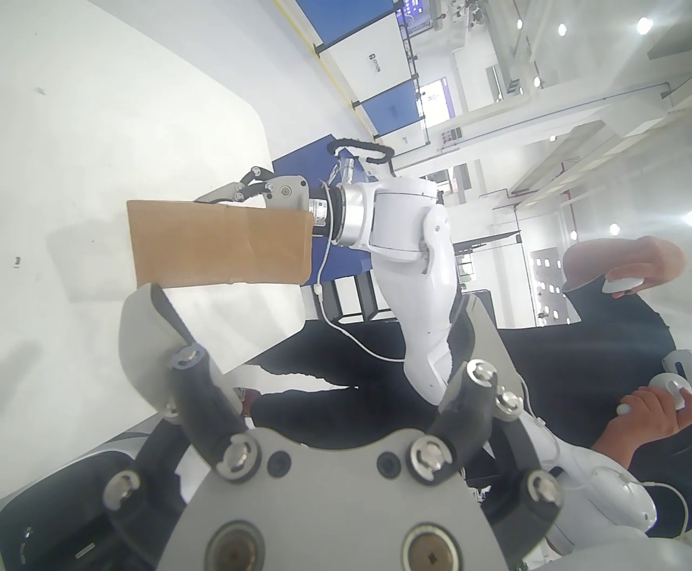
The estimated depth of the spot at [580, 158] from the camera is 495cm.
From the lens, the counter located at [107, 107] is about 33cm away.
From the viewpoint of this photo, the spot at [413, 159] is 570cm away.
